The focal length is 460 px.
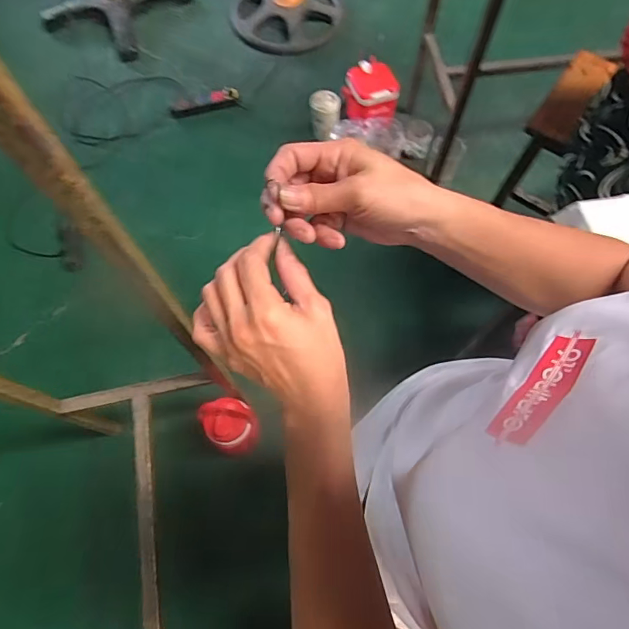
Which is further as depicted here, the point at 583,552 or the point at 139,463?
the point at 139,463

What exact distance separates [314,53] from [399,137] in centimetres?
64.7

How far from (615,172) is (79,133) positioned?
172.9 cm

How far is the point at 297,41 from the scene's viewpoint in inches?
76.33

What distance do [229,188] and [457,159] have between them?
840 millimetres

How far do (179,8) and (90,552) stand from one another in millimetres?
2151

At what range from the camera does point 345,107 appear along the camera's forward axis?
5.493 feet

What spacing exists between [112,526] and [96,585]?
0.13 metres

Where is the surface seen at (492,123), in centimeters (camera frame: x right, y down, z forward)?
(76.6, -82.3, 195.9)

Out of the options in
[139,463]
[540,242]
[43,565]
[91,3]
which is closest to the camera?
[540,242]

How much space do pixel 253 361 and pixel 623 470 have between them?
0.658ft

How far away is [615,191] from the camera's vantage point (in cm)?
84.8

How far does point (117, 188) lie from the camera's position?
1.44 m

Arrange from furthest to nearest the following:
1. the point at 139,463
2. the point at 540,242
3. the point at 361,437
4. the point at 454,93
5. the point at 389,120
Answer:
the point at 389,120 > the point at 454,93 > the point at 139,463 > the point at 361,437 > the point at 540,242

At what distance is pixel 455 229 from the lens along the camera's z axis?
0.34 meters

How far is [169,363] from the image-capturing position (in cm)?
172.3

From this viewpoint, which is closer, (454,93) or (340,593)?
(340,593)

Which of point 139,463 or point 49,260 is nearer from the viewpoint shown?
point 139,463

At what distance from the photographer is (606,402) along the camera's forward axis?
210 millimetres

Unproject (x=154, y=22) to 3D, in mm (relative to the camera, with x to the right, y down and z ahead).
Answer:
(-702, -1279, 2006)

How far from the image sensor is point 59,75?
5.894ft

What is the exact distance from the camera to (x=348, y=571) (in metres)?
0.30

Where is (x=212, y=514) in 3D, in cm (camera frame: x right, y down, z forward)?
(-25.8, 50.8, 119.1)
